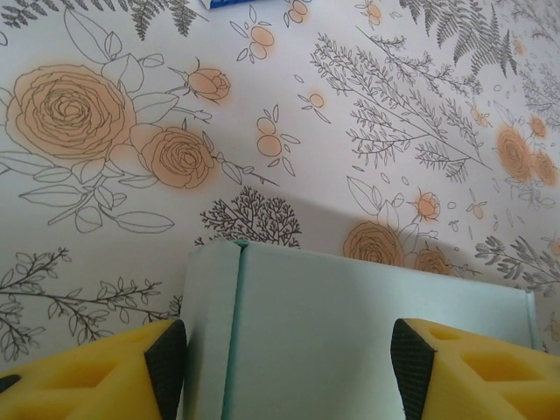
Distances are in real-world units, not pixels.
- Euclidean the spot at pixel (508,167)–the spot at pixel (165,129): 24.6 cm.
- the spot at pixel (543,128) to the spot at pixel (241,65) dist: 28.0 cm.
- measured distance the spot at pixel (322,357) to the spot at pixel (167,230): 7.4 cm.
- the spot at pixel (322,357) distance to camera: 9.6 cm.
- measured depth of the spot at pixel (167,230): 13.2 cm.
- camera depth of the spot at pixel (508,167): 25.4 cm.
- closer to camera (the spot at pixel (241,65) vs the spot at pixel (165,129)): The spot at pixel (165,129).
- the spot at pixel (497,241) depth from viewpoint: 22.6 cm.
